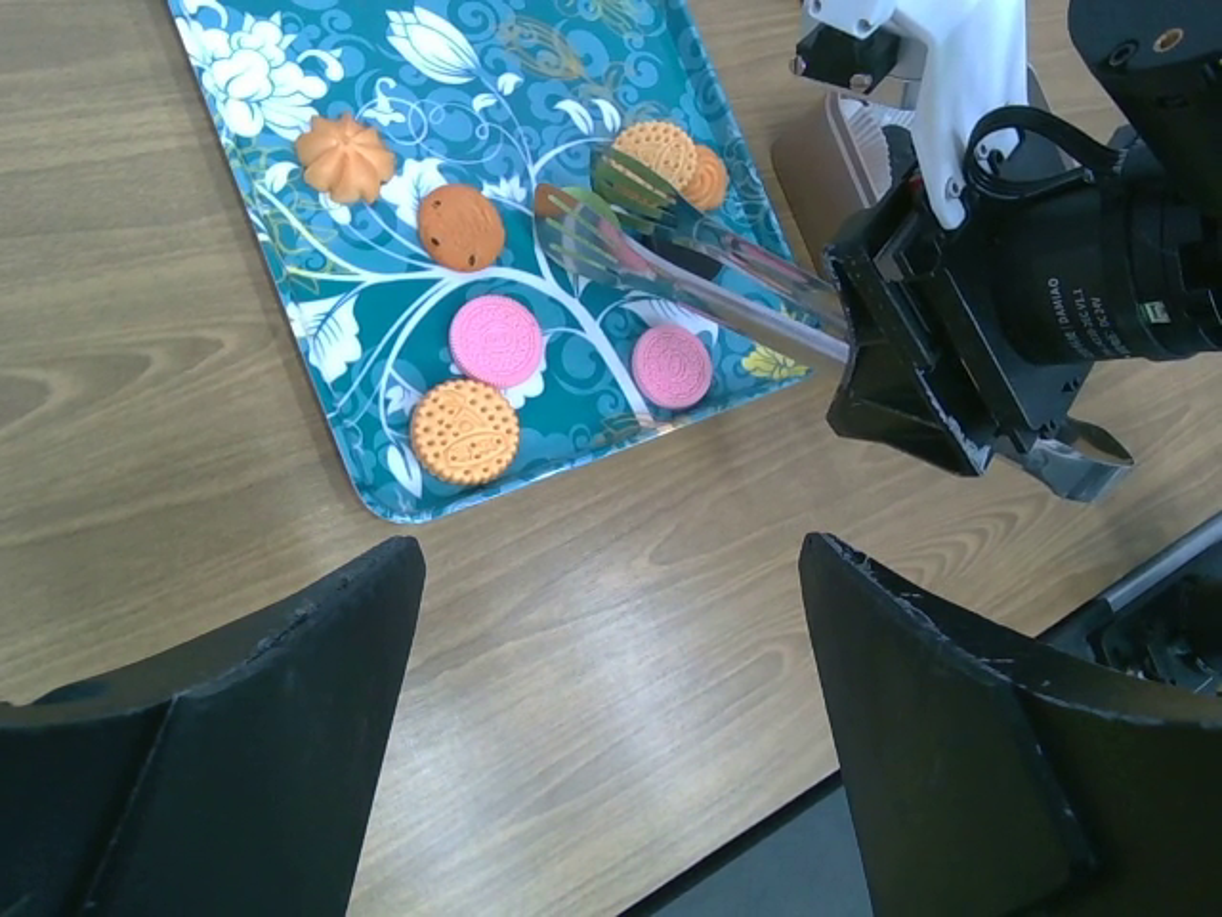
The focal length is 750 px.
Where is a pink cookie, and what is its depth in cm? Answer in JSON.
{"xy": [493, 333], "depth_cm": 35.3}
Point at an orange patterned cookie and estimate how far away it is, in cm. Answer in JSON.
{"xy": [464, 425], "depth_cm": 33.3}
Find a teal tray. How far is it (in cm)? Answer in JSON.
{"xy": [489, 94], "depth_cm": 38.0}
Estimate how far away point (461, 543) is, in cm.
33.6
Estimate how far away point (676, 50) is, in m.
0.435
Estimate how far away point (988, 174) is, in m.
0.207
